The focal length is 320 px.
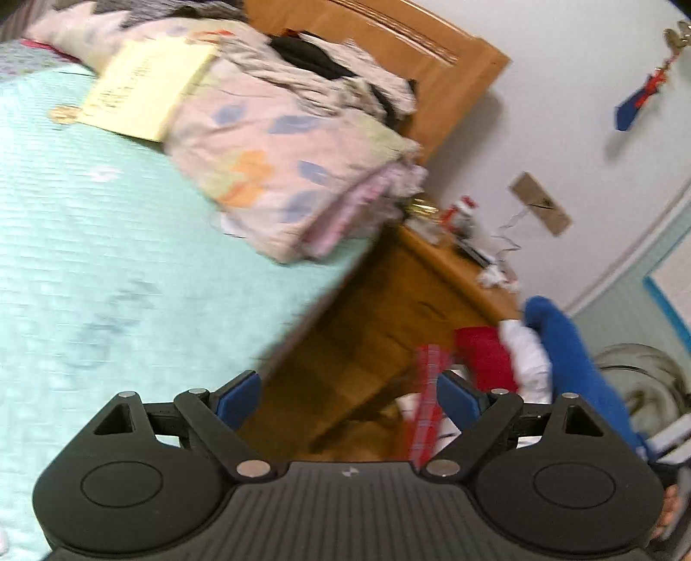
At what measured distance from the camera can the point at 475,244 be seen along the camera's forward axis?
105.8cm

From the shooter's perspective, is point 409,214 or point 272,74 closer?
point 272,74

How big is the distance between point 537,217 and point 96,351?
124.5 cm

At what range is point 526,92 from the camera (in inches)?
31.40

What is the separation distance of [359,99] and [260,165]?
0.274m

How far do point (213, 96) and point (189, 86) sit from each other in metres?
0.057

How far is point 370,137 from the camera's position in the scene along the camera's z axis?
51.6 centimetres

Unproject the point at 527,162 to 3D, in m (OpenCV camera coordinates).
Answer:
(0.613, -0.475, 0.925)

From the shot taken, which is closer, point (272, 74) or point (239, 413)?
point (239, 413)

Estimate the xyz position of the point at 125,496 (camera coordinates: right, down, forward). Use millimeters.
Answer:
(-43, 38, 43)

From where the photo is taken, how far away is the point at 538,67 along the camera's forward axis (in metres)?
0.729

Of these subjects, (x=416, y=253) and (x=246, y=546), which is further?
(x=416, y=253)

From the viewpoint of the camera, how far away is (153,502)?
0.043 metres

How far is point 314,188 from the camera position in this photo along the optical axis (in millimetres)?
407

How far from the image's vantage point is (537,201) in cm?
97.8

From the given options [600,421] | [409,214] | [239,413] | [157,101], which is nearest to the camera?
[600,421]

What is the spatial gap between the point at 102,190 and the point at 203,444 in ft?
1.310

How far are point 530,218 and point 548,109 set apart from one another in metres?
0.413

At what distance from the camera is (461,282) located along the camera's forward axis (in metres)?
0.793

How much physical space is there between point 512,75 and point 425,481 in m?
1.187

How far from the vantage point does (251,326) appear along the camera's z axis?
0.316 m

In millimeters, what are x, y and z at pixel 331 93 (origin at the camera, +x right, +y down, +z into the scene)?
(-32, -361, 486)

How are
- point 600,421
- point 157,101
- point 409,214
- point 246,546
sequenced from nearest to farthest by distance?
point 246,546
point 600,421
point 157,101
point 409,214
